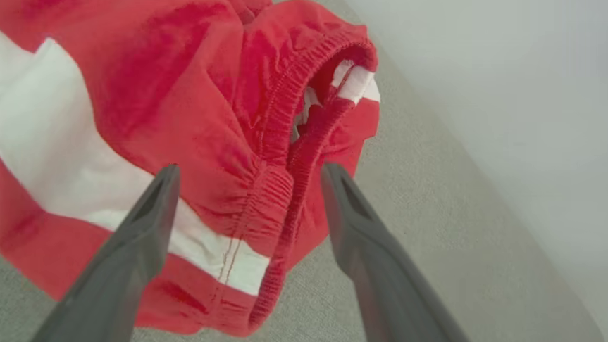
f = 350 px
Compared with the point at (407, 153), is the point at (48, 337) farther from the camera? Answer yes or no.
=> No.
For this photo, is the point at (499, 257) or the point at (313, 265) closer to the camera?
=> point at (313, 265)
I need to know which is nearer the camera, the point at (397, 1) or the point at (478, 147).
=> point at (397, 1)
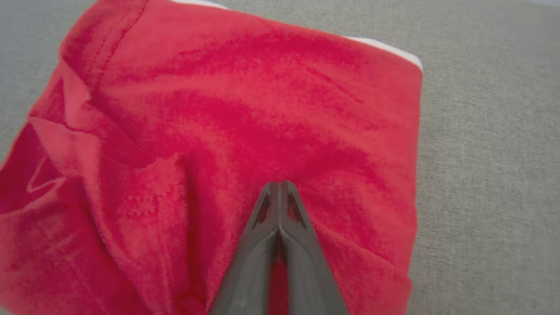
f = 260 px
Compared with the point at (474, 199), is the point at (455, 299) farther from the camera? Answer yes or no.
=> No.
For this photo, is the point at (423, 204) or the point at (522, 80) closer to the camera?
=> point at (423, 204)
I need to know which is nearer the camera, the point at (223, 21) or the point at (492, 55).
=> point at (223, 21)
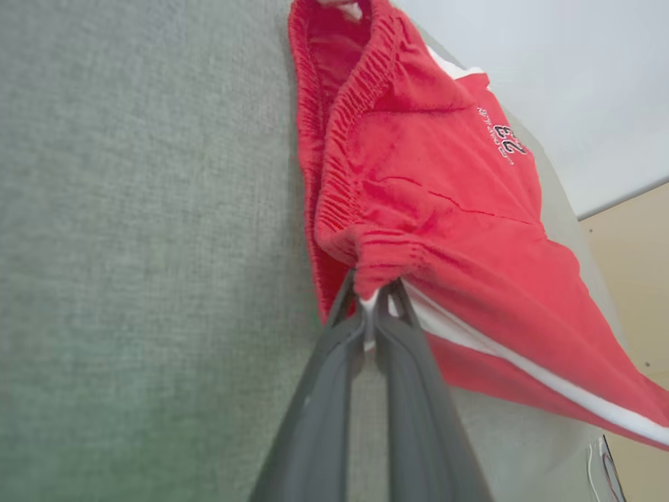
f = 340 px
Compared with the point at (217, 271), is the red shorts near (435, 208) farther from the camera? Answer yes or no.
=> Yes.
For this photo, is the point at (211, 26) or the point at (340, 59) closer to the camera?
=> point at (211, 26)
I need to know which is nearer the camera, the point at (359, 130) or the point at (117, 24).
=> point at (117, 24)
